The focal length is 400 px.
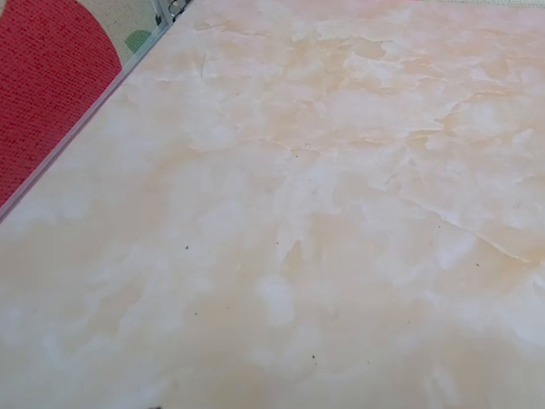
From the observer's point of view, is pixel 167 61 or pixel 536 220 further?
pixel 167 61

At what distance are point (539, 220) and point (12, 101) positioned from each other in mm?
344

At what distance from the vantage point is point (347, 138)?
0.794ft

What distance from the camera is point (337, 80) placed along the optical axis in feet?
0.923

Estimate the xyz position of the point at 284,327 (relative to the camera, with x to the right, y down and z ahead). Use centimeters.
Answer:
(0.7, 4.9, 17.5)

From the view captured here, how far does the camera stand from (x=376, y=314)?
16.9cm

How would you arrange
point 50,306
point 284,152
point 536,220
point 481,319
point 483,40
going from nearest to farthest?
1. point 481,319
2. point 536,220
3. point 50,306
4. point 284,152
5. point 483,40

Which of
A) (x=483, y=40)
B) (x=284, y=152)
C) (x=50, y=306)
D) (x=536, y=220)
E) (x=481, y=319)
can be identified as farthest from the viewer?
(x=483, y=40)

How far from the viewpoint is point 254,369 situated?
0.166 meters

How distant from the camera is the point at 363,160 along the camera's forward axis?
228 mm

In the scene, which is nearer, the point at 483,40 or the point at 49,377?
the point at 49,377

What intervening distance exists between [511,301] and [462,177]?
0.073 metres

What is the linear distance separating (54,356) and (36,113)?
207mm

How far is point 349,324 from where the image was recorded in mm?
169

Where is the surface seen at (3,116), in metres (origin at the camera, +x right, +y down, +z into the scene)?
(-0.173, -0.055, 0.315)

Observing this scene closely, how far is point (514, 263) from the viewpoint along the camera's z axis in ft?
0.558

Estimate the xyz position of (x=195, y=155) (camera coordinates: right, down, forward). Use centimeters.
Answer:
(-4.2, -2.7, 25.4)

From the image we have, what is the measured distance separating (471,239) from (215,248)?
0.414ft

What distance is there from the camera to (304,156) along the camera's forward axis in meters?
0.238

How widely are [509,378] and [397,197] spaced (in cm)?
9.7

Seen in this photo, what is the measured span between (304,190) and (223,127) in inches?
2.96

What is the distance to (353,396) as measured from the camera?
0.151 meters

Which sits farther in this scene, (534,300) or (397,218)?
(397,218)
